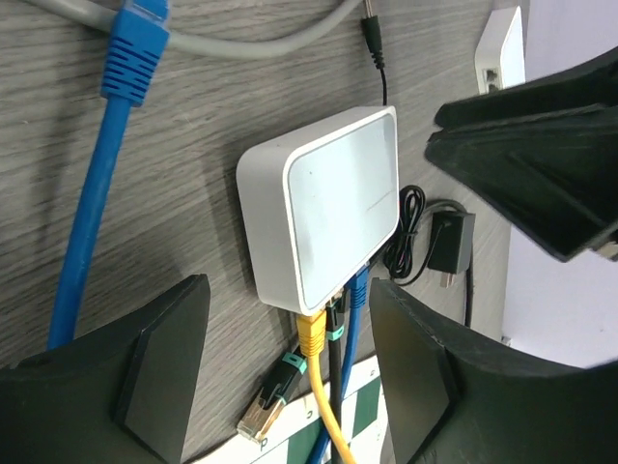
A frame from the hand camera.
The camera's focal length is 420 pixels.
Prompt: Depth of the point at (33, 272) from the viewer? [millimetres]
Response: 110

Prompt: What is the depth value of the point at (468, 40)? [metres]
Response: 0.354

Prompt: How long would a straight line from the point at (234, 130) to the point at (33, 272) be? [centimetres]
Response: 8.4

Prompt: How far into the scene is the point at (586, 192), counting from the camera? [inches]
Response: 7.1

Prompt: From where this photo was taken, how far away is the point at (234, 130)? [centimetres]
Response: 16.0

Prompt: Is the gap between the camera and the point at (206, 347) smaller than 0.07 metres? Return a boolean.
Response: false

